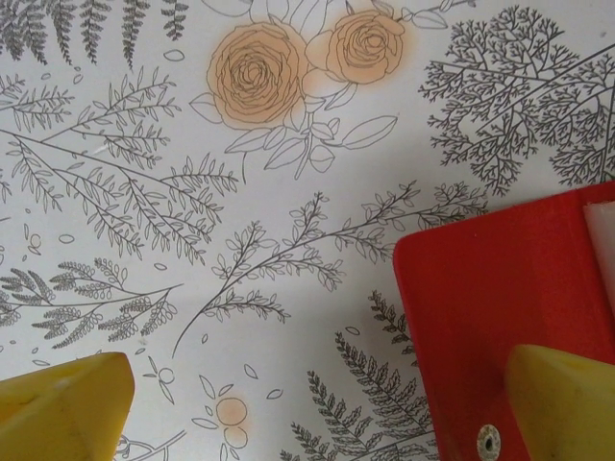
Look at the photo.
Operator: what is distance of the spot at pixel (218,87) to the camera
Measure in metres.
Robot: 0.144 metres
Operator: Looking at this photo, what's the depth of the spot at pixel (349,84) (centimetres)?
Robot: 13.3 centimetres
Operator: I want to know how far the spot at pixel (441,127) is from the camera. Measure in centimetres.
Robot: 12.6 centimetres
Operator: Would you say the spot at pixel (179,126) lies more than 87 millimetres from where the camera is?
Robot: yep
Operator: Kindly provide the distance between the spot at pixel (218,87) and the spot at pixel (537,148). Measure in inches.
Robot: 4.5 inches
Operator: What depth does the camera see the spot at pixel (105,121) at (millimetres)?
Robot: 156 millimetres
